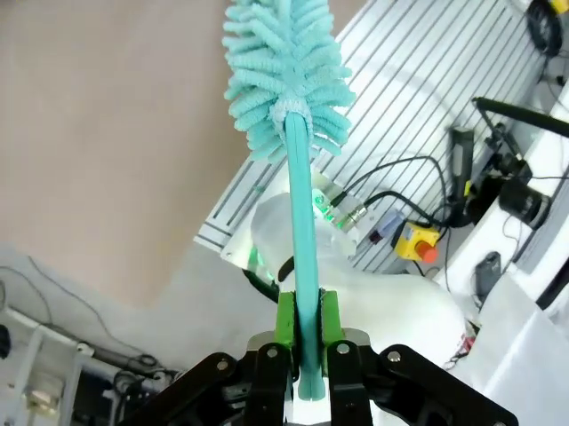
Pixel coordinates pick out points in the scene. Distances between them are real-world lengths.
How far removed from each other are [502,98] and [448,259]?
1.341 ft

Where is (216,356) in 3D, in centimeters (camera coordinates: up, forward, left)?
(-4.7, 10.1, 2.4)

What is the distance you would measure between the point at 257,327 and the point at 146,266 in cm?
136.8

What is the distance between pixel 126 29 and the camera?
0.966ft

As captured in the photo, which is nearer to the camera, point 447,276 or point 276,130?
point 276,130

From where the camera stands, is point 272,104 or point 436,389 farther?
point 272,104

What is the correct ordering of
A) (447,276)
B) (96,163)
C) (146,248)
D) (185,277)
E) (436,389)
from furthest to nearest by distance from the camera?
(185,277), (447,276), (146,248), (96,163), (436,389)

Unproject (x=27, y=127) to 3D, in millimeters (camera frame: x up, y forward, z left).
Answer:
(116, 305, 335)

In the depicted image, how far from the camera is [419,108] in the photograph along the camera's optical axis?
57.6 cm

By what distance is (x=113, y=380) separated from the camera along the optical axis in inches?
55.64

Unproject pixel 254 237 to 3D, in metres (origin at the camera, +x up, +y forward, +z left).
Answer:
(-0.036, 0.588, 0.061)

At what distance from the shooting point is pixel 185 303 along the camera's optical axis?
1515 millimetres

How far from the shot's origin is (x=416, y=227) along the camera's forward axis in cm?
65.1

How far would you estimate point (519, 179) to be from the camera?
0.579 m

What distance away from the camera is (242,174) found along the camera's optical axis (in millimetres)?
551

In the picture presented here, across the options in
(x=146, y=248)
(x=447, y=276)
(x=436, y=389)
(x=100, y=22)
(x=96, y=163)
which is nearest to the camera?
(x=436, y=389)

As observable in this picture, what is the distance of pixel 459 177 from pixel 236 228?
0.482 meters

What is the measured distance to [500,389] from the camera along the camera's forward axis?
539 mm

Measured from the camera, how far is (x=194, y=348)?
1.662 meters

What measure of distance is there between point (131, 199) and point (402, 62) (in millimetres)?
512

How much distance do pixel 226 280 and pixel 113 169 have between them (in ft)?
3.977

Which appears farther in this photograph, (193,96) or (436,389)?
(193,96)

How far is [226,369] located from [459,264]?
68.9cm
